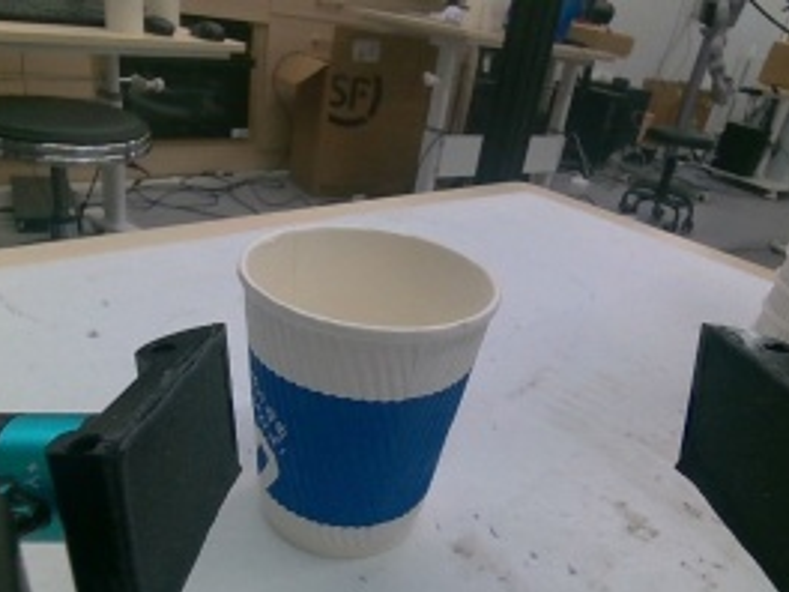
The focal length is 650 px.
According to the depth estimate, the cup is 173 millimetres from the camera.
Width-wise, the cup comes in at 62 millimetres.
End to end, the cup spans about 110 millimetres.
